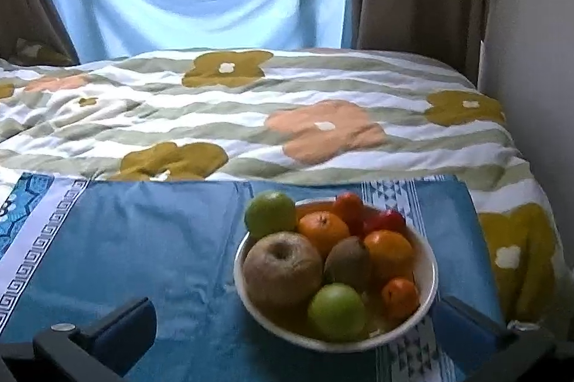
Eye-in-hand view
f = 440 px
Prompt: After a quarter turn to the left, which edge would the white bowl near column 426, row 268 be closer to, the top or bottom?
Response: Top.

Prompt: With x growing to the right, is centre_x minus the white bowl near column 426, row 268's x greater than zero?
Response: No.

